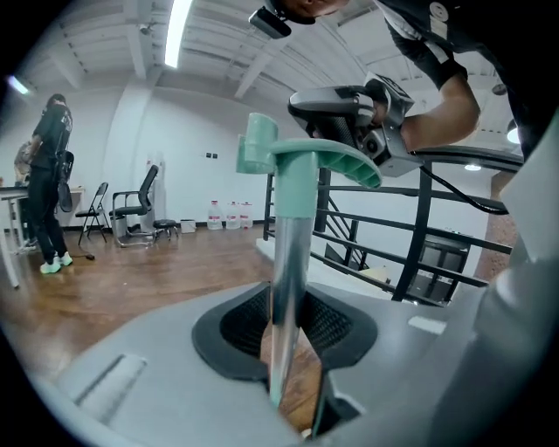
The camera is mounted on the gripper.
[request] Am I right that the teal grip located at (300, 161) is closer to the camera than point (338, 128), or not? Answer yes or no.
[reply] Yes
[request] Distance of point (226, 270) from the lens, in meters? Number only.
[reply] 1.029
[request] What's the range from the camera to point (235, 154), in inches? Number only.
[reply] 97.8
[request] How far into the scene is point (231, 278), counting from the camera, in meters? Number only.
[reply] 0.920
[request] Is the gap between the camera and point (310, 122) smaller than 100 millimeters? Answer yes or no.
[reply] No
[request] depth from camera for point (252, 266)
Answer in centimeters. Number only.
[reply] 114.6
